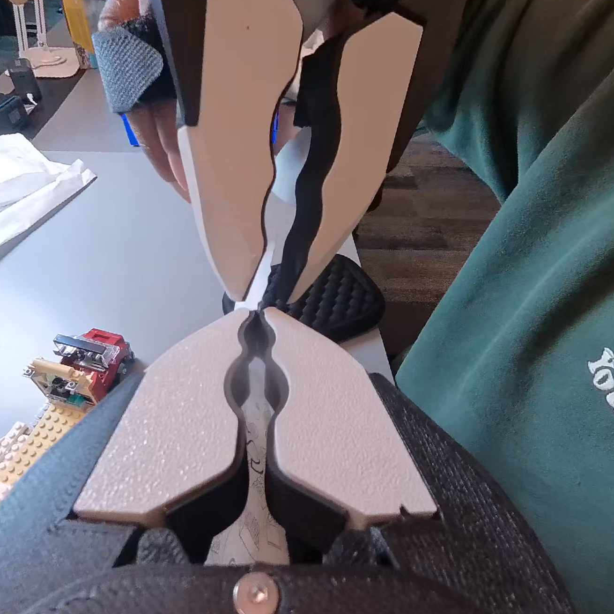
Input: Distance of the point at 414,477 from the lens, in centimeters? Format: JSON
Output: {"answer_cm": 7.1}
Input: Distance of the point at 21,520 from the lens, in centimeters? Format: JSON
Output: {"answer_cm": 5.3}
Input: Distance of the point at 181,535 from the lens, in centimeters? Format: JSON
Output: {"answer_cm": 6.2}
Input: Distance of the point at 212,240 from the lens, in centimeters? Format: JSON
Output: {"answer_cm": 11.7}
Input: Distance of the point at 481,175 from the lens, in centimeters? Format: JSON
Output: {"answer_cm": 38.7}
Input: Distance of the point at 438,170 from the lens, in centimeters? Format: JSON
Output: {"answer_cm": 234.6}
